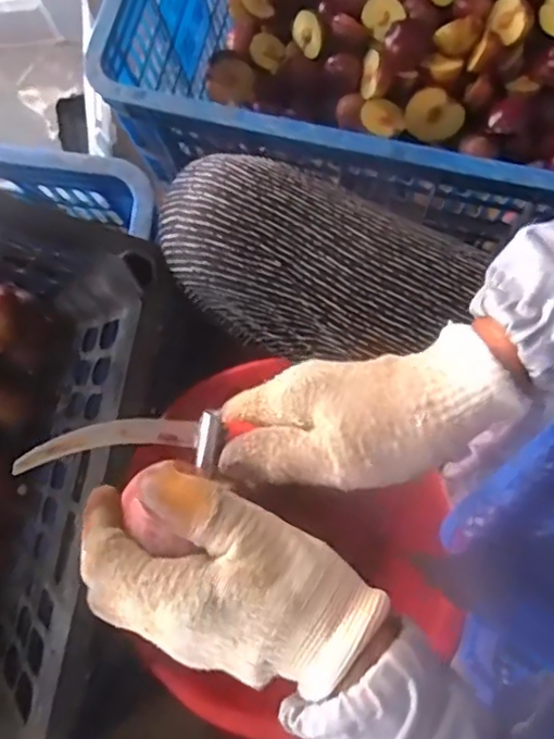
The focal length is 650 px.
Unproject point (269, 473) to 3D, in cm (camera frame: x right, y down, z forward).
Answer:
(-0.2, 4.3, 28.6)

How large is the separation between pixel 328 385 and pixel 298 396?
0.048 feet

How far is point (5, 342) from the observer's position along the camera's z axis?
1.743ft

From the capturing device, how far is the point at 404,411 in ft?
0.916

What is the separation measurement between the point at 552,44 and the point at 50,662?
730mm

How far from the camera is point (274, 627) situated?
0.260m

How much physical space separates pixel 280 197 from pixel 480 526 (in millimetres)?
225

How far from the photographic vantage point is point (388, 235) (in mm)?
378

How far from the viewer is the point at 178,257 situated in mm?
394

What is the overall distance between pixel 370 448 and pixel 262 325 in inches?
6.01

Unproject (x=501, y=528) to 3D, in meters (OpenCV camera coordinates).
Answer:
(0.130, 0.089, 0.379)

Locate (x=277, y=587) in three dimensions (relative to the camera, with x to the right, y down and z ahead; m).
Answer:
(0.001, 0.083, 0.261)

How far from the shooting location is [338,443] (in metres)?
0.276

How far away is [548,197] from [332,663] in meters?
0.389

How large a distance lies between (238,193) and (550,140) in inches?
21.69

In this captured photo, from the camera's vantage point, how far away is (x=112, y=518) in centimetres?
28.3

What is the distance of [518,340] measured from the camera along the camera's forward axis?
27.5 cm

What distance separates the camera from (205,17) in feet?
2.394
